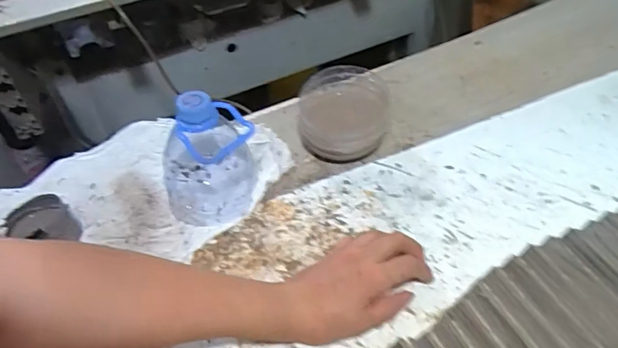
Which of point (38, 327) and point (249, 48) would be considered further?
point (249, 48)

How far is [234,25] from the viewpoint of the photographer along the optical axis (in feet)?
5.31

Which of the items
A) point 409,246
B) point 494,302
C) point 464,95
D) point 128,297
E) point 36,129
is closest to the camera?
point 128,297

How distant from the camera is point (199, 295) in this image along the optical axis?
0.35 meters

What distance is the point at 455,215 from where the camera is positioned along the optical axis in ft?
1.69

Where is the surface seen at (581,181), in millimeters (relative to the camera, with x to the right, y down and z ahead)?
(286, 8, 530)

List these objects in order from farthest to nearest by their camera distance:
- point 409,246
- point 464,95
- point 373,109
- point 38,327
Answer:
point 464,95 → point 373,109 → point 409,246 → point 38,327

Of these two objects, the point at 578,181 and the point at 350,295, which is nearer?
the point at 350,295

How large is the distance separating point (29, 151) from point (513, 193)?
213.5 centimetres

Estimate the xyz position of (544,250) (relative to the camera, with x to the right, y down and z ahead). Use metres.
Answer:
(0.197, 0.064, 0.423)

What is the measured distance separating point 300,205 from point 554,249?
0.25 m

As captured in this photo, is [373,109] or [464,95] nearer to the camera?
[373,109]

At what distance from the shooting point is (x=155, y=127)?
62.1 centimetres

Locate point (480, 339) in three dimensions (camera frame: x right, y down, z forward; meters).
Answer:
(0.129, 0.124, 0.379)

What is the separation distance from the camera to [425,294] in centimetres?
45.7

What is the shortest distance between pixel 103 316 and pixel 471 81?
1.783ft

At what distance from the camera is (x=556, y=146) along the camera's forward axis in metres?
0.56

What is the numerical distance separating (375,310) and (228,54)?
1396 millimetres

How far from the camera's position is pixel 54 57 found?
141.3cm

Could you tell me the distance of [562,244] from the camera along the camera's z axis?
16.68 inches

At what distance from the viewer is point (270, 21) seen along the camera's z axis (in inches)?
64.70

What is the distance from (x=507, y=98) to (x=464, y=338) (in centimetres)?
36.4

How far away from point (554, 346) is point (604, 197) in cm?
21.2
